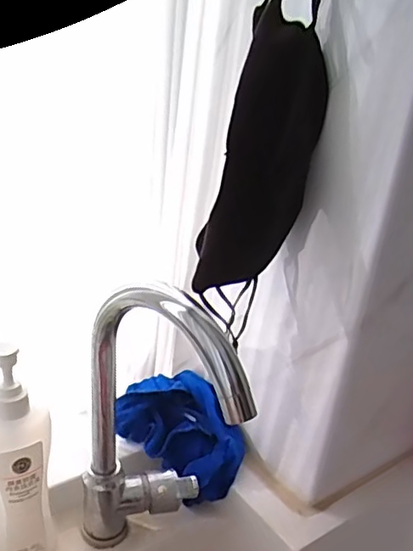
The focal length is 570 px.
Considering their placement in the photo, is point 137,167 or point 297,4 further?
point 137,167

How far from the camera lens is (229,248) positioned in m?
0.498

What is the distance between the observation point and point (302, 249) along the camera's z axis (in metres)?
0.540

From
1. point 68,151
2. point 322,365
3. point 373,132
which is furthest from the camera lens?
point 68,151

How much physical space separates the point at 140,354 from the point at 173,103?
30.7cm

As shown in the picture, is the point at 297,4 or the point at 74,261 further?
the point at 74,261

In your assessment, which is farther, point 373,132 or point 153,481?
point 153,481

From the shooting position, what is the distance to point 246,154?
481 mm

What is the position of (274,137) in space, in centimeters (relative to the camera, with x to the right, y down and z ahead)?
(5.5, -11.4, 48.4)

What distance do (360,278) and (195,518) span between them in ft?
1.076

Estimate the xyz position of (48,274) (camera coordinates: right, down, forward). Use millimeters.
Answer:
(-181, -1, 647)

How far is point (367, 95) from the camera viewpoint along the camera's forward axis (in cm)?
45.7

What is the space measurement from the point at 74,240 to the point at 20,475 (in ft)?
0.884

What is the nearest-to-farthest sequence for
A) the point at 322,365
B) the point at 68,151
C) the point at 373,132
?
1. the point at 373,132
2. the point at 322,365
3. the point at 68,151

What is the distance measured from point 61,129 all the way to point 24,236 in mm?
123

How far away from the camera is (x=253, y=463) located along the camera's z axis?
641 mm

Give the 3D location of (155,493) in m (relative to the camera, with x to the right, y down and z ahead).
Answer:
(-0.052, 0.222, 0.563)

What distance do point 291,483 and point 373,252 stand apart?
280 mm

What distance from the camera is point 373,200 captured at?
0.472 meters

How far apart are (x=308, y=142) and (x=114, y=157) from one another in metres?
0.219

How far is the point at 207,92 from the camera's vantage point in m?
0.604

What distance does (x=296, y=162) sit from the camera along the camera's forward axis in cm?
49.1

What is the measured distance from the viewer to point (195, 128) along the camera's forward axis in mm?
617
